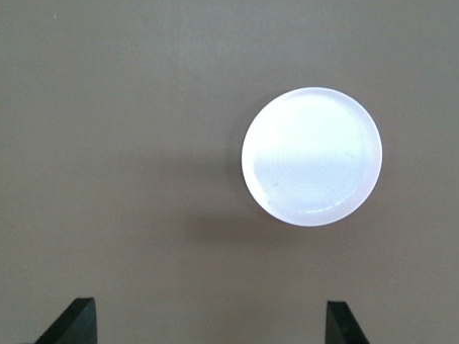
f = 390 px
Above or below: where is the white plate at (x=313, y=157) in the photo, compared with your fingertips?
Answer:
Above
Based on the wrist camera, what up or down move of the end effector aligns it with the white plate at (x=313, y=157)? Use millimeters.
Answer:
31 mm up
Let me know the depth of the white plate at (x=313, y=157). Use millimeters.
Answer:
Roughly 524 mm
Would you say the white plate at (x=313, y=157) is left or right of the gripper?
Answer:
Right
